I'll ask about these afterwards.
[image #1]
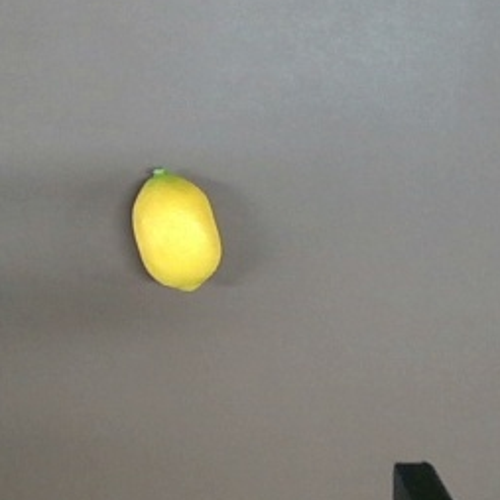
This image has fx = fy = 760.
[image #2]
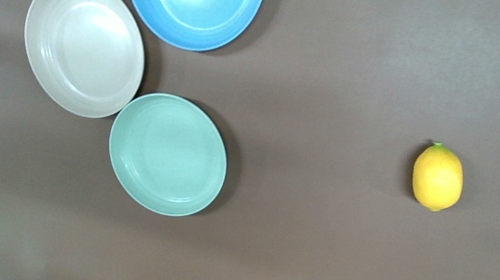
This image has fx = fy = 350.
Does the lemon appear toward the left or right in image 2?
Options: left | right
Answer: right
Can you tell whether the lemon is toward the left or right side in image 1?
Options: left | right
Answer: left
